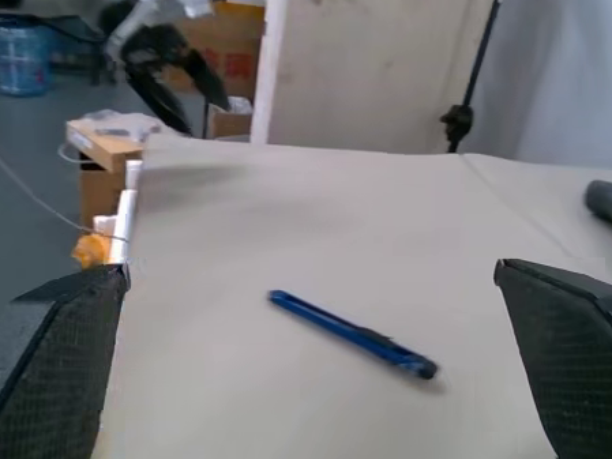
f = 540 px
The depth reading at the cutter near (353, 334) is 34 cm.
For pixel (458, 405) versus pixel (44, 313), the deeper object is pixel (458, 405).
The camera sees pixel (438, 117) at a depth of 110 cm.
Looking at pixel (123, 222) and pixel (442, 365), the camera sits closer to pixel (442, 365).
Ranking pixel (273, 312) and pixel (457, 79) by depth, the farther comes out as pixel (457, 79).
